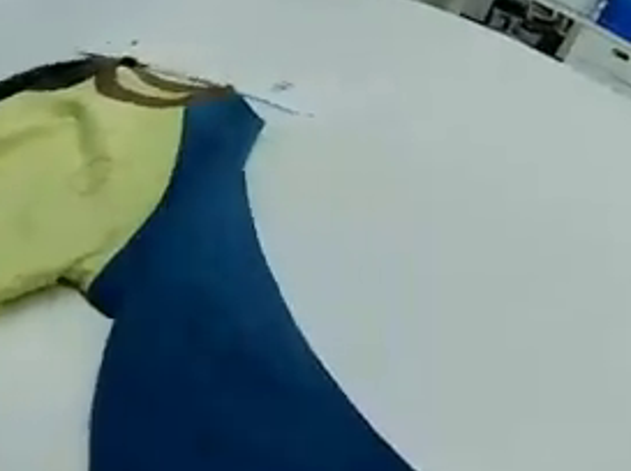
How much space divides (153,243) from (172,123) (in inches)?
5.18

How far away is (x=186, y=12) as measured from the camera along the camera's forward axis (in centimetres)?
58.6

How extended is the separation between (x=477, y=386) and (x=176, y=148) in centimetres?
23.6

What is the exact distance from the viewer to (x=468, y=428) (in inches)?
7.48

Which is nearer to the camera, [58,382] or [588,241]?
[58,382]

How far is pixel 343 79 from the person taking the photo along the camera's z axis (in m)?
0.455

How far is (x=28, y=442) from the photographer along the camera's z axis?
16.1 cm

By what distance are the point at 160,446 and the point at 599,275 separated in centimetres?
29.2

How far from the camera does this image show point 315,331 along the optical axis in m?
0.220

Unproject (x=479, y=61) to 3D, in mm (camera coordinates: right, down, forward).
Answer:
(202, -251, 616)

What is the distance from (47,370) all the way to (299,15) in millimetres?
565

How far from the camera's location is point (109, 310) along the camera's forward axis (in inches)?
8.33

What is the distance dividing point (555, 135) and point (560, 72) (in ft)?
1.035

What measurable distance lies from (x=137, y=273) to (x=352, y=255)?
11.3 centimetres

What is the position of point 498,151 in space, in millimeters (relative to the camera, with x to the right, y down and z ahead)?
(152, -80, 404)

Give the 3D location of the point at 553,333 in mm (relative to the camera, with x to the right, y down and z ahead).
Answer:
(132, 51, 245)

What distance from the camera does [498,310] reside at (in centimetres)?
25.0

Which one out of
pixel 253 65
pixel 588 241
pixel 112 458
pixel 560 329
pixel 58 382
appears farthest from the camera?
pixel 253 65

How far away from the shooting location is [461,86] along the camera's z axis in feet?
1.680

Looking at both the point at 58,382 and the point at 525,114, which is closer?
the point at 58,382

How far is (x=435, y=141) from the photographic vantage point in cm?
38.8

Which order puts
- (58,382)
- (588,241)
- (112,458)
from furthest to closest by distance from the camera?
1. (588,241)
2. (58,382)
3. (112,458)

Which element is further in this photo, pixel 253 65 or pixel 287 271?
pixel 253 65
